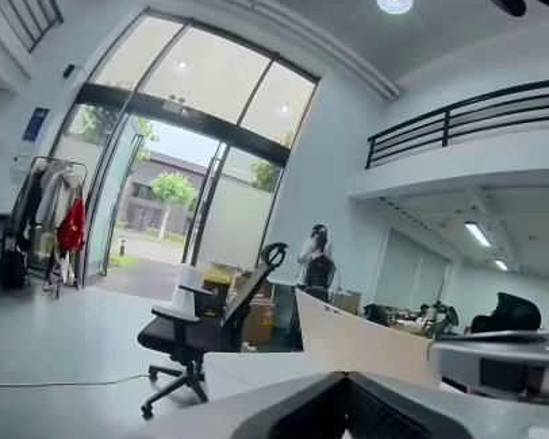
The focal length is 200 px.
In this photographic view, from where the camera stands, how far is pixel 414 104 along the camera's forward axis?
106.99 inches

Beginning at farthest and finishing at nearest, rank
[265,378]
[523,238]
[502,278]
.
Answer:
[502,278] → [523,238] → [265,378]

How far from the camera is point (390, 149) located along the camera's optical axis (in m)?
2.959

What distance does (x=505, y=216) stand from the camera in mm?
1703

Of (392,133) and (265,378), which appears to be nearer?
(265,378)

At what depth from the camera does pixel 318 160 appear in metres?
3.210

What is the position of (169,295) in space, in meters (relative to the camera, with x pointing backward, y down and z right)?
(-2.785, 0.990, -1.541)

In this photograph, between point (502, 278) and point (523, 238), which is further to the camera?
point (502, 278)

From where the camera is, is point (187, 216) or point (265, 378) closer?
point (265, 378)

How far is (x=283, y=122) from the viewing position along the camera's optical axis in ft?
10.879

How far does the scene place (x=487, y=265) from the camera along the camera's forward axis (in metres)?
3.086

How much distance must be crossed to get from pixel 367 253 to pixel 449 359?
3.590 meters

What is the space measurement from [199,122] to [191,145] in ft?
1.116

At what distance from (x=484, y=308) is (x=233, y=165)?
19.976 feet

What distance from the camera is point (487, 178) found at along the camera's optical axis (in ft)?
4.233

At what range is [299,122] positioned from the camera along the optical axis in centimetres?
338.1

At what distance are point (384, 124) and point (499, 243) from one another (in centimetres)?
322.9

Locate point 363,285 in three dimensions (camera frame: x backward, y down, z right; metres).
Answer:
(-3.248, 1.167, 1.555)

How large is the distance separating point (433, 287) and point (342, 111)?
14.909 feet

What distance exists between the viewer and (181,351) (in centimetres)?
87.0

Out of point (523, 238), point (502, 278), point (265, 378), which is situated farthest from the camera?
point (502, 278)

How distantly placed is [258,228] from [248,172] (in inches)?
33.61

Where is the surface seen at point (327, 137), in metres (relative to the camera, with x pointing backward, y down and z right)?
(-3.271, -1.381, 0.805)
